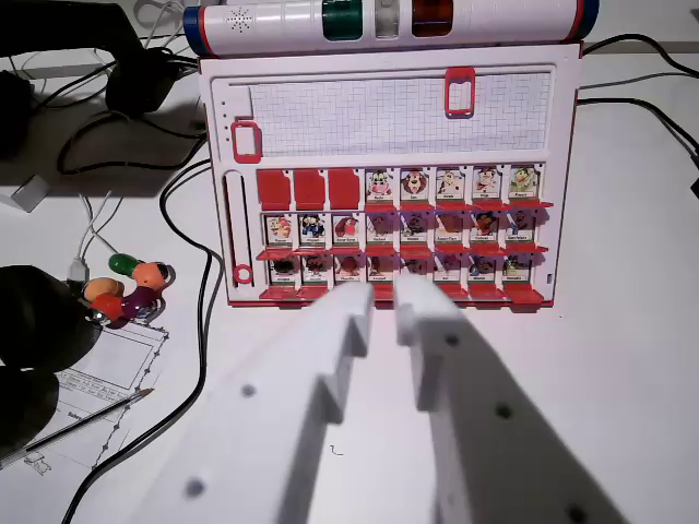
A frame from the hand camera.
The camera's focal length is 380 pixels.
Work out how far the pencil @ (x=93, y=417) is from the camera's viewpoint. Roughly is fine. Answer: 13 inches
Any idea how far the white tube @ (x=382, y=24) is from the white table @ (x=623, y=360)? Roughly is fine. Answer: 13 inches
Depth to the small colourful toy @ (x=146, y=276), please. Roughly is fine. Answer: 15 inches
